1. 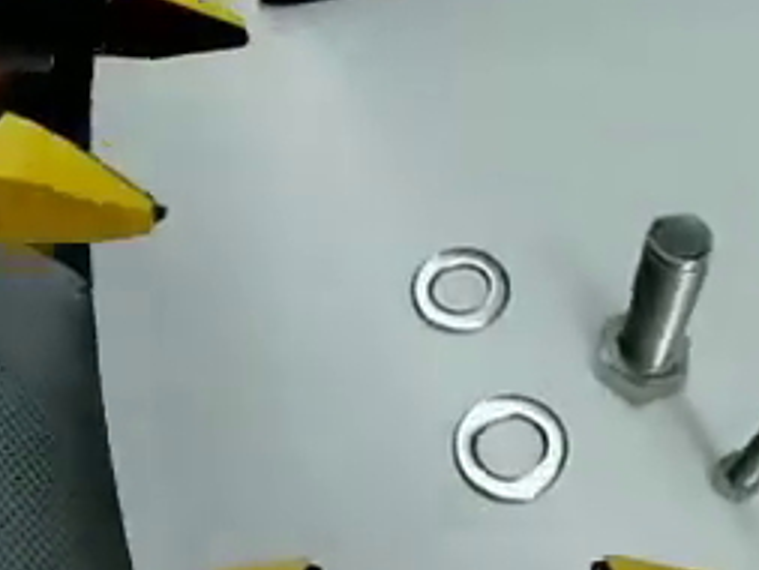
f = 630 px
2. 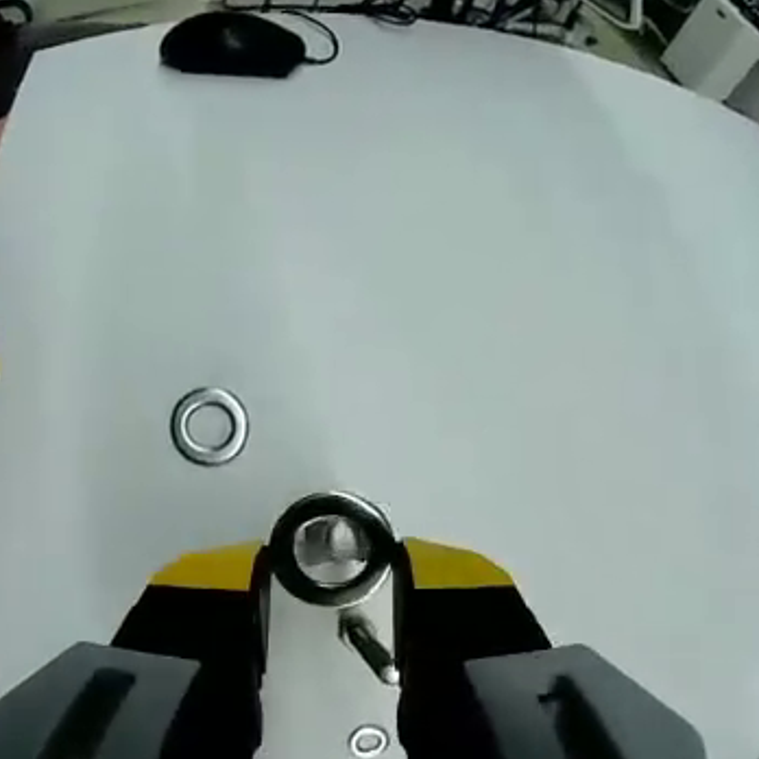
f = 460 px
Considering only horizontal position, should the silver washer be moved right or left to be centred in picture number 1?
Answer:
left
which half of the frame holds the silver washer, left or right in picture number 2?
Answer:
left
